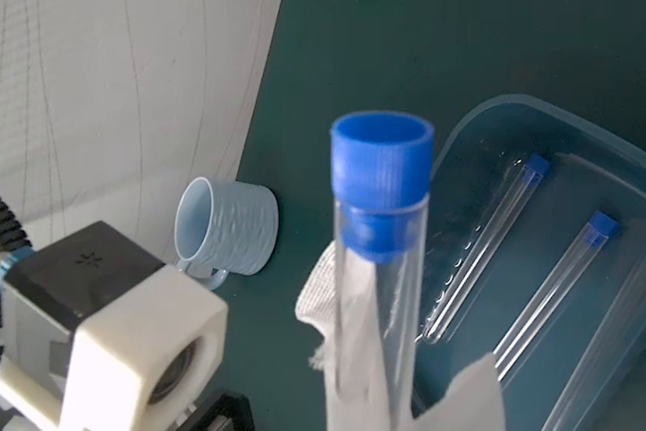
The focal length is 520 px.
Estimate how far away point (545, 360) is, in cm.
34.7
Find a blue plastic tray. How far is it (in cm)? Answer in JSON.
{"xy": [605, 175], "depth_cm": 34.2}
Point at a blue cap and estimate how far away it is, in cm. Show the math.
Location: (381, 143)
Edge pixels: (332, 187), (429, 187)
Apparent span = 429 - 332 = 97 px
True span ~ 1.5 cm
Distance = focal length * true span / apparent span = 520 * 1.5 / 97 = 8.0 cm
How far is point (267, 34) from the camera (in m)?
0.730
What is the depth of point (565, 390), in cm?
33.2
